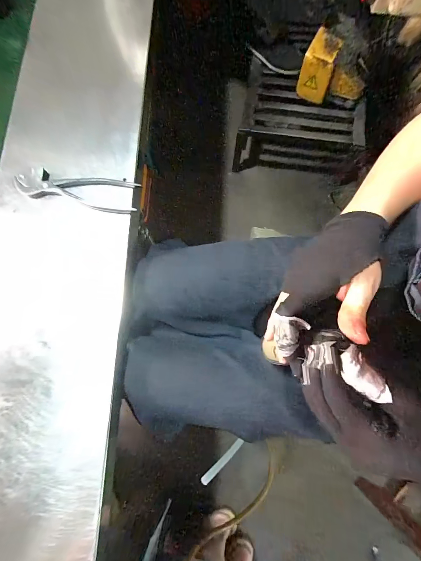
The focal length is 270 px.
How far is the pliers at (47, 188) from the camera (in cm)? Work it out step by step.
Edges: (21, 193), (136, 208)
Physical size across the view ≈ 18.0 cm
Size in pixels = sqrt((136 - 21)^2 + (208 - 193)^2) = 116 px
Depth = focal length * physical size / size in pixels = 270 * 18.0 / 116 = 41.9 cm
